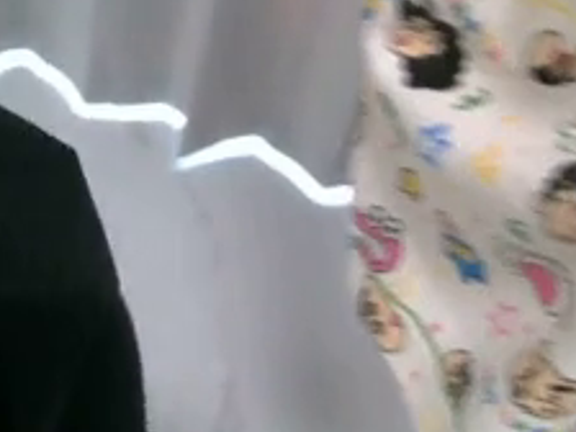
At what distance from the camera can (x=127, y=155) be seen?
4.440ft

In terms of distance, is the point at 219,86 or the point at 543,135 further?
the point at 219,86

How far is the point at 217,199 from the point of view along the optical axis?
4.418ft

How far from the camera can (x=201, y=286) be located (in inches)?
49.05

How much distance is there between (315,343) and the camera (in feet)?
4.07

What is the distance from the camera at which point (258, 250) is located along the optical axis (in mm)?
1308

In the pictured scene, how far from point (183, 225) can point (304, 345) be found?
0.27 meters

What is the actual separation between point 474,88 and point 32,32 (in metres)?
1.01

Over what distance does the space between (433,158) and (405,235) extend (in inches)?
3.75

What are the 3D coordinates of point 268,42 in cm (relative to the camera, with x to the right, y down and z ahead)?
(-2.7, -24.6, 119.2)

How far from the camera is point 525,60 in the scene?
0.42 m

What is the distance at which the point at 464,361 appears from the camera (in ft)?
1.68

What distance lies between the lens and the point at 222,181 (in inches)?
53.89

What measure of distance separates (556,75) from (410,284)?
18.5 centimetres

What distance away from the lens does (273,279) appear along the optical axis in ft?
4.22

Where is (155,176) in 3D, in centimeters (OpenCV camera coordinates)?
(-20.8, -6.4, 134.3)

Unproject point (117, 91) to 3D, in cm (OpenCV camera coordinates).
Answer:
(-26.9, -19.7, 134.0)

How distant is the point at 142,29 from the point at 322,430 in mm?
632

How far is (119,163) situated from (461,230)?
933 millimetres
